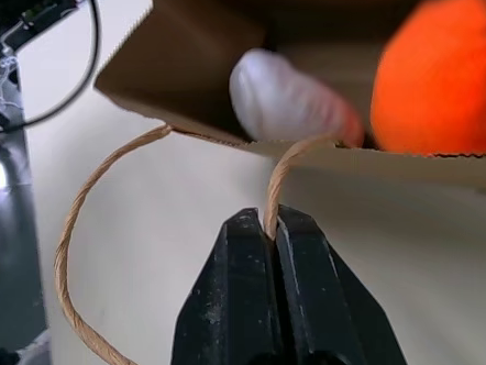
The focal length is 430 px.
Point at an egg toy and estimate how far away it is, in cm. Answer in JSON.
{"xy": [288, 103], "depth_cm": 23.6}
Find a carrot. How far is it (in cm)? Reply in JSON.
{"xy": [442, 70], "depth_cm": 19.7}
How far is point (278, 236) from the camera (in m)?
0.082
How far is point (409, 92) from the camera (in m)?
0.206
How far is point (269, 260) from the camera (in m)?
0.073
